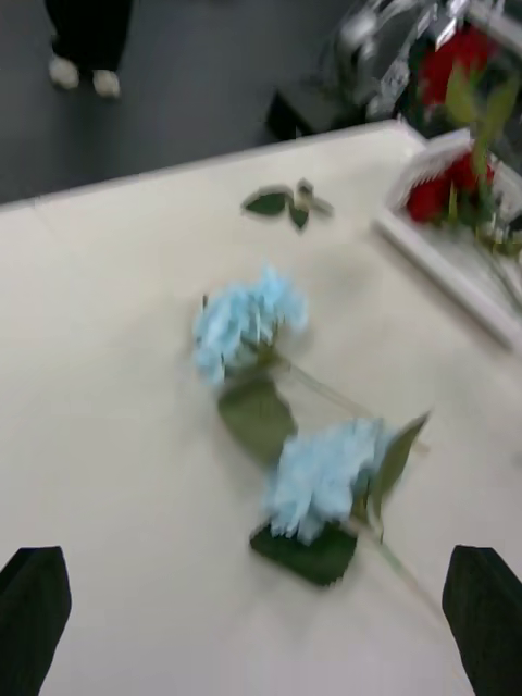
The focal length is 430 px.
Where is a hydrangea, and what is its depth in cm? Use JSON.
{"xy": [231, 327], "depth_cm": 41.8}
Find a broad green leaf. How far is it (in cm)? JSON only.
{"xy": [256, 417], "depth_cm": 44.3}
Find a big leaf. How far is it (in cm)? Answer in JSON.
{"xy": [396, 458], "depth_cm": 41.1}
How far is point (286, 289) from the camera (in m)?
0.467
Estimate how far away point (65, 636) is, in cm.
30.3
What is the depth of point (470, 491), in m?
0.494
